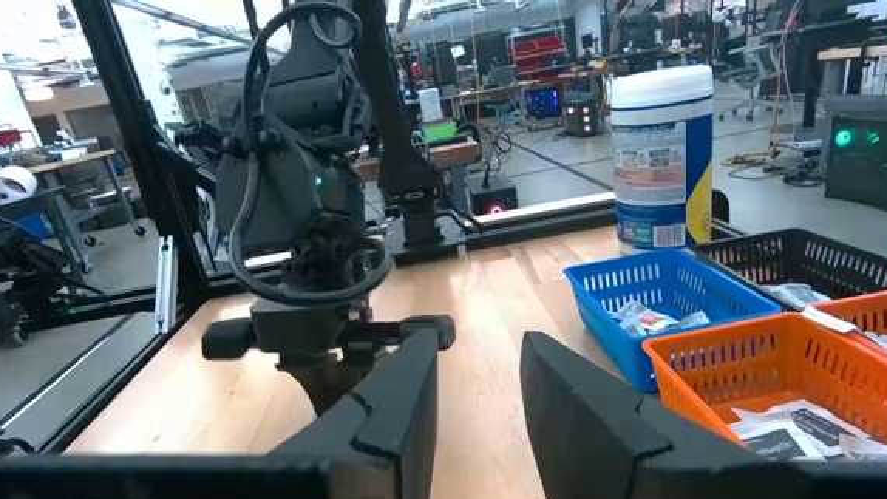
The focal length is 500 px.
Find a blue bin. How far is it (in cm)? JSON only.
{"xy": [662, 278], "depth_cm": 50.4}
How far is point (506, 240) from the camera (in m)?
0.77
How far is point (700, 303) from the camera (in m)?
0.46
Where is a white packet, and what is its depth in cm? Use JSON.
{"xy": [771, 437], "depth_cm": 30.8}
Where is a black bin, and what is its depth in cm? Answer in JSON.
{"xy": [785, 255], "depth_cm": 50.5}
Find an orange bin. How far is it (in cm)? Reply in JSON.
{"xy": [754, 363], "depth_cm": 36.3}
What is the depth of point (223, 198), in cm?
29.9
